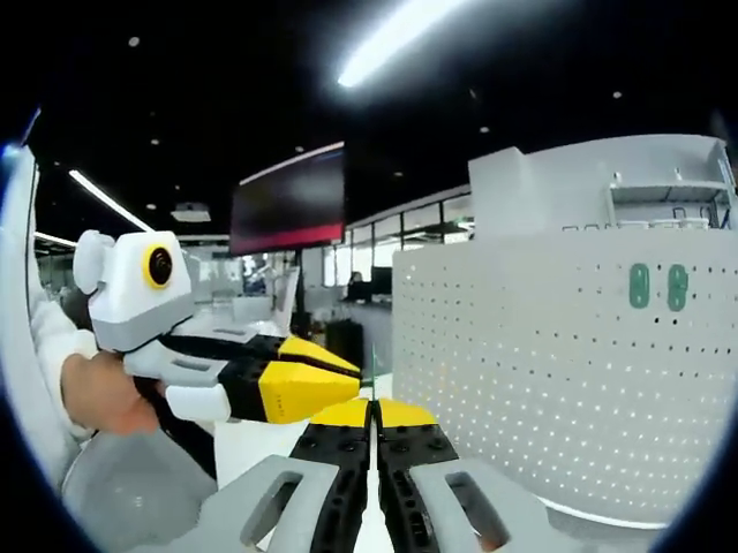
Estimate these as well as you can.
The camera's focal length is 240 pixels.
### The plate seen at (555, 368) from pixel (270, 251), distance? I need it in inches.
35 inches.

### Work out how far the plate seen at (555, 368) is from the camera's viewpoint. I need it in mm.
216 millimetres.

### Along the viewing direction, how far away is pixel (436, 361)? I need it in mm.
389 millimetres.

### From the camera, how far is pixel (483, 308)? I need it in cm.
31 centimetres.

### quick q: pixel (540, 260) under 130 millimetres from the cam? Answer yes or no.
No.

